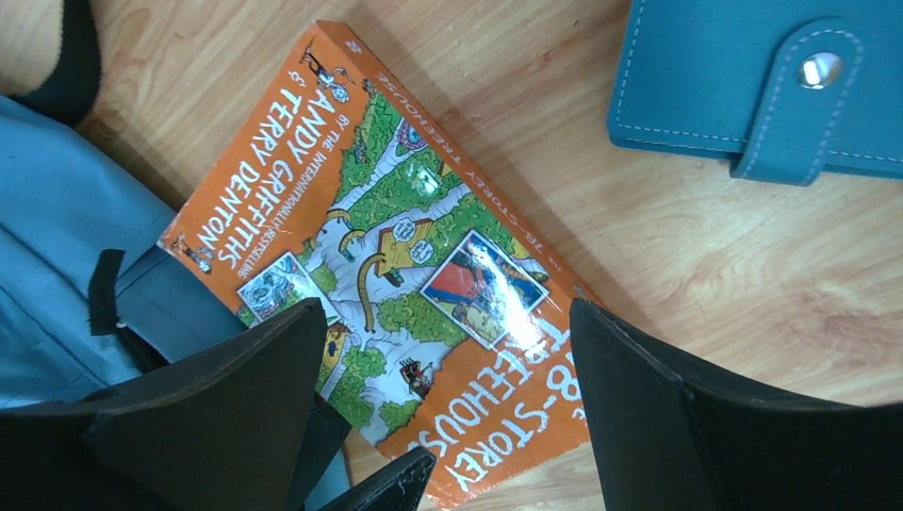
Question: Judged from the camera's view, is the sentence 'the teal snap wallet located at <767, 85> is not on the gripper's right' true or false?
Answer: false

Question: For someone behind the camera facing the same way, is the teal snap wallet located at <767, 85> on their left-hand side?
Answer: no

